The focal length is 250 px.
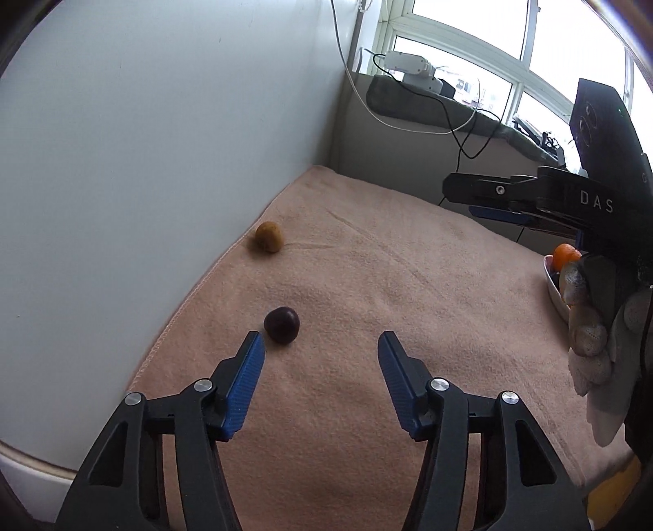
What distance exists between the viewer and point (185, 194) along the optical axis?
0.13 metres

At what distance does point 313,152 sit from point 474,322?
13.87 inches

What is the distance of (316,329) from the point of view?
0.18m

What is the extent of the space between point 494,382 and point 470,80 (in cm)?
138.1

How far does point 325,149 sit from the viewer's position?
0.47 meters

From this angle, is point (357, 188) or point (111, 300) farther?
point (357, 188)

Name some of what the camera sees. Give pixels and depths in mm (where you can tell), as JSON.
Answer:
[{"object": "brown kiwi", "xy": [268, 237], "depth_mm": 226}, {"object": "windowsill", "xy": [449, 106], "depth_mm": 379}, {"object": "pink towel", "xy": [367, 286], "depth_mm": 225}, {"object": "orange", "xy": [566, 254]}, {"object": "white bowl", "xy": [556, 288]}, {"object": "dark purple plum", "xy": [282, 325], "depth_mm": 162}]

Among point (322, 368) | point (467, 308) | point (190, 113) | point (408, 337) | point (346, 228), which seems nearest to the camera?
point (190, 113)

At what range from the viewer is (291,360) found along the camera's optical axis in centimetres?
15.9

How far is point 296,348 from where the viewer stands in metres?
0.17

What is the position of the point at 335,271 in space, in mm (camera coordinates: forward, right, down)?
(231, 13, 0)

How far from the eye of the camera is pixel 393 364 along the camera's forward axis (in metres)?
0.09

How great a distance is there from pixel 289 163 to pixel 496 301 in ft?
1.01

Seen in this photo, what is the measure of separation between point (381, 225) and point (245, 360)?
254 mm

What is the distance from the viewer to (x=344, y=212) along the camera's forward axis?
310mm

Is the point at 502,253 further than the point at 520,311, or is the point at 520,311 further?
the point at 502,253

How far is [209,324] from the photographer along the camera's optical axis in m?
0.16

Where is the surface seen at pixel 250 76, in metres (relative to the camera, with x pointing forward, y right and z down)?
(0.139, -0.052, -0.143)
